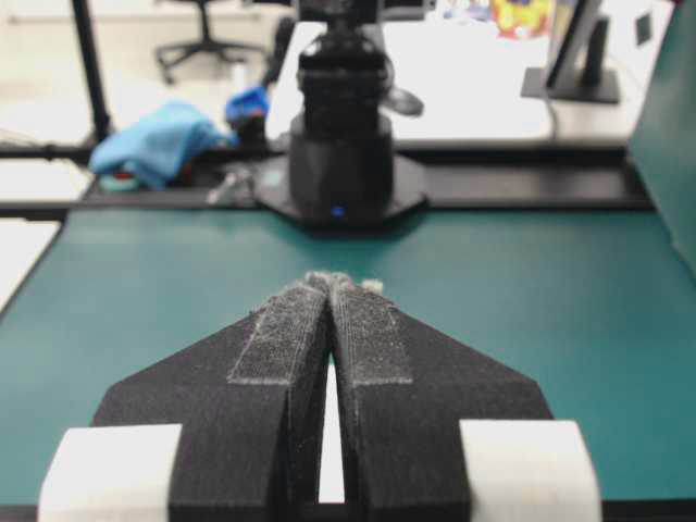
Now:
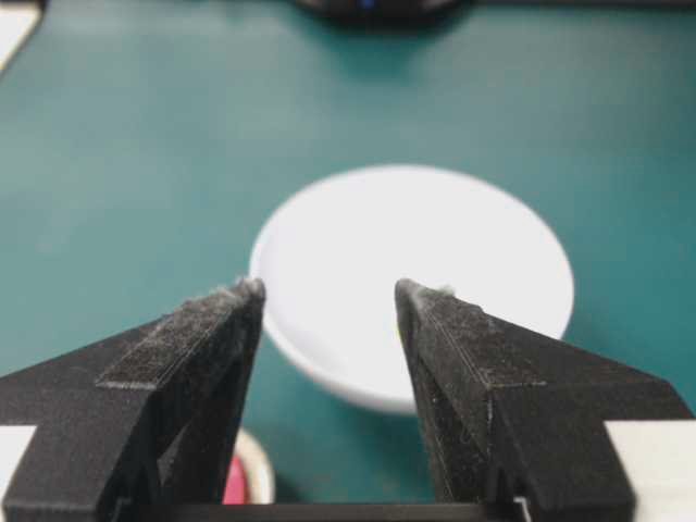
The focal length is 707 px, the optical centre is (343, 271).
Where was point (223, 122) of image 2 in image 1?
[216, 317]
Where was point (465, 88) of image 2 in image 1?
[419, 285]
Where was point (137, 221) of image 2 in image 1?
hidden
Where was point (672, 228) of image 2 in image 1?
[592, 401]
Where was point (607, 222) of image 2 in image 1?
hidden
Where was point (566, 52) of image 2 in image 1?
[502, 253]
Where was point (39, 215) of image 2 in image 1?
[59, 400]
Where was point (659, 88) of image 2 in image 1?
[580, 282]
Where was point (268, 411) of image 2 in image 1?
out of view
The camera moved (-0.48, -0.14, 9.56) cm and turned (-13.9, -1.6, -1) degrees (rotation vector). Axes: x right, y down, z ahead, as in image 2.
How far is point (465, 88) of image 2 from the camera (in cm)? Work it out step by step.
Match in image 1: (419, 285)
Lens distortion: small
Corrected for the turn = (419, 285) rotated by (13.9, 1.6, 1) degrees = (443, 112)
Disparity in y = 112 - 88 = 24 px
Pixels from centre = 112 - 271 = -159 px
Depth = (focal length * move down - pixels from centre * move ahead) / disparity = (707 * (-0.14) - (-159) * 9.56) / 24 = (-98.98 - (-1520.04)) / 24 = 1421.06 / 24 = 59.2 cm
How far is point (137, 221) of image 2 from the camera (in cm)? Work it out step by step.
Match in image 1: hidden, so can't triangulate
Depth by eye ≈ 45.9 cm
